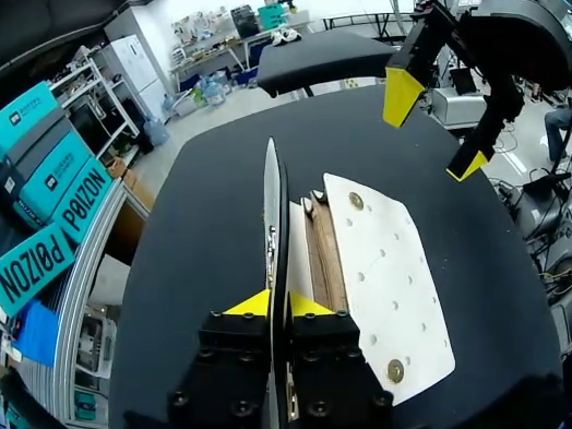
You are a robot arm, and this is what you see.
Please tell me the depth of pixel (379, 254) as seen from the camera. Roughly is fine. Tell me briefly.
Maybe 0.17 meters.

In three-dimensional space, how far apart are pixel (379, 211) and pixel (393, 282)? Roughly is fine. Tell me briefly.
Roughly 0.07 meters in a straight line.

Is pixel (379, 211) at a shallower depth than pixel (325, 286)?
No.

Which is the more faraway one, pixel (253, 122) or pixel (415, 359)? Tell me briefly.
Probably pixel (253, 122).

